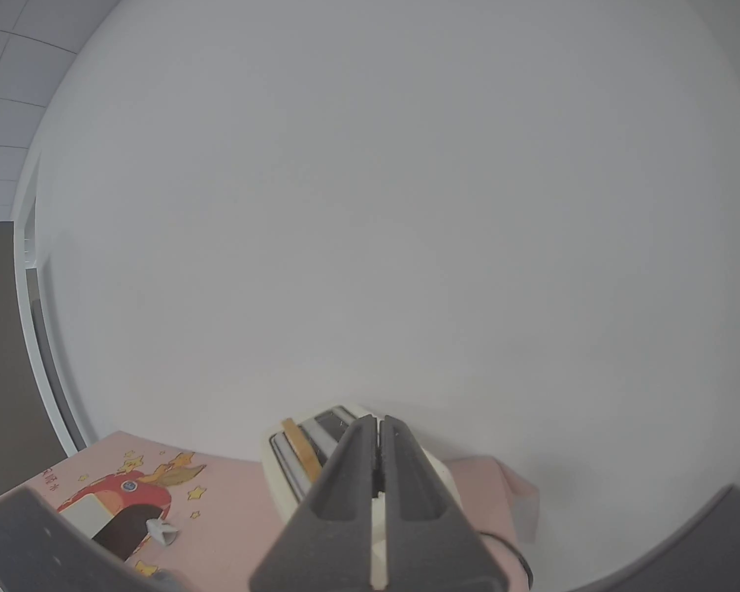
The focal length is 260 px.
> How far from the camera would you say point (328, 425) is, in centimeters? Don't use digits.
Twenty-seven centimetres.
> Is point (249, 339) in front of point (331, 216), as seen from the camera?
No.
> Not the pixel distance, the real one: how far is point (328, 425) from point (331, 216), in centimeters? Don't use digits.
Twenty-seven centimetres.
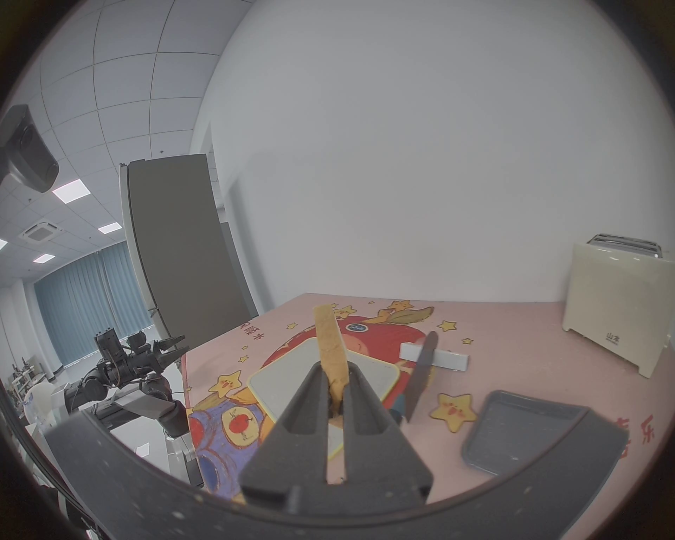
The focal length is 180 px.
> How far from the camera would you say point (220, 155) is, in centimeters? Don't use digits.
One hundred eleven centimetres.
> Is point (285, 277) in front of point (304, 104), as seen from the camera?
No.
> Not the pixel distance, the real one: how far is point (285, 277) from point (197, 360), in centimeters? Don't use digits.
Fifty-seven centimetres.
